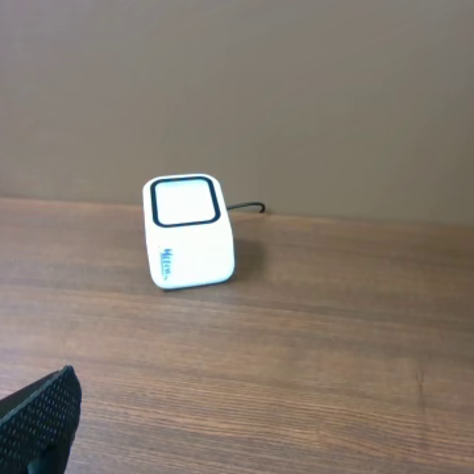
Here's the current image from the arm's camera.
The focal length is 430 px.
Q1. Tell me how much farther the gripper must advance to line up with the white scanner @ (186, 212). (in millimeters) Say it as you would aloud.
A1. three hundred sixty-five millimetres

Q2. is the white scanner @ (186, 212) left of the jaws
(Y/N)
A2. Y

